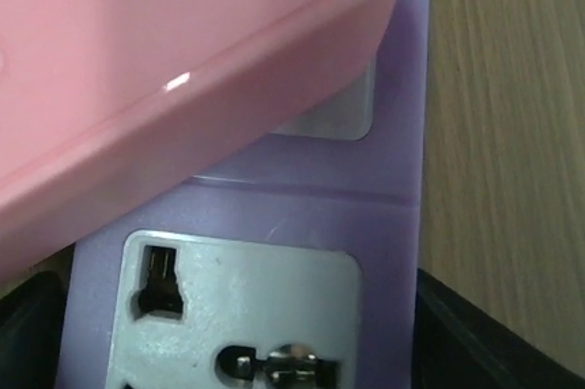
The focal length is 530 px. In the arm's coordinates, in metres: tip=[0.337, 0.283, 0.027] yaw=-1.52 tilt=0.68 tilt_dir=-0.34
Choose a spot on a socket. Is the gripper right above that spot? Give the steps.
Socket: pixel (255, 363)
Where the gripper would land: (230, 300)
Gap right in the picture: about -0.003 m
Gap up in the picture: about -0.004 m
Picture right, in the arm's axes = (cos(yaw), sin(yaw)) = (cos(-1.52), sin(-1.52)) = (0.051, -0.999)
Picture up, in the arm's axes = (-sin(yaw), cos(yaw)) = (0.999, 0.051)
Move = gap right * picture right + gap up * picture up = -0.003 * (0.051, -0.999) + (-0.004) * (0.999, 0.051) = (-0.004, 0.003) m
Goal = tip + move = (0.337, 0.283) + (-0.004, 0.003) = (0.333, 0.286) m
Length of the move = sqrt((-0.004)^2 + 0.003^2) = 0.005 m
Lined up (within 0.02 m)? 0.005 < 0.02, so yes
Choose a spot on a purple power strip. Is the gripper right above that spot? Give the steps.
Purple power strip: pixel (344, 196)
Where the gripper would land: (230, 300)
Gap right in the picture: about 0.009 m
Gap up in the picture: about 0.019 m
Picture right, in the arm's axes = (cos(yaw), sin(yaw)) = (cos(-1.52), sin(-1.52)) = (0.051, -0.999)
Picture up, in the arm's axes = (-sin(yaw), cos(yaw)) = (0.999, 0.051)
Move = gap right * picture right + gap up * picture up = 0.009 * (0.051, -0.999) + 0.019 * (0.999, 0.051) = (0.019, -0.008) m
Goal = tip + move = (0.337, 0.283) + (0.019, -0.008) = (0.356, 0.275) m
Length of the move = sqrt(0.019^2 + (-0.008)^2) = 0.021 m
Lined up (within 0.02 m)? 0.021 >= 0.02, so no
